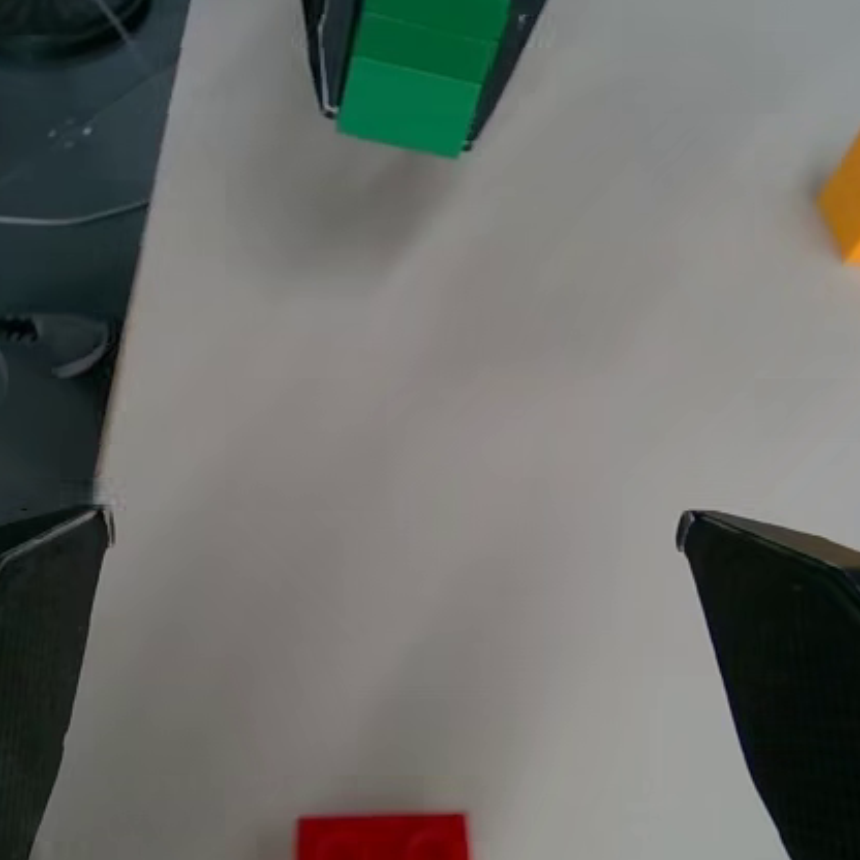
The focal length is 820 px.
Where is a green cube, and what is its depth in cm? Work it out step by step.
Location: (402, 106)
Endpoints: (343, 92), (470, 122)
Span in pixels = sqrt((470 - 343)^2 + (122 - 92)^2) = 130 px
Physical span ≈ 2.9 cm
Distance from the camera = focal length * physical span / span in pixels = 820 * 2.9 / 130 = 18.3 cm
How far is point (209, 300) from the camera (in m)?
0.255
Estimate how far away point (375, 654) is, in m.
0.196
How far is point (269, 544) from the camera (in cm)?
21.2
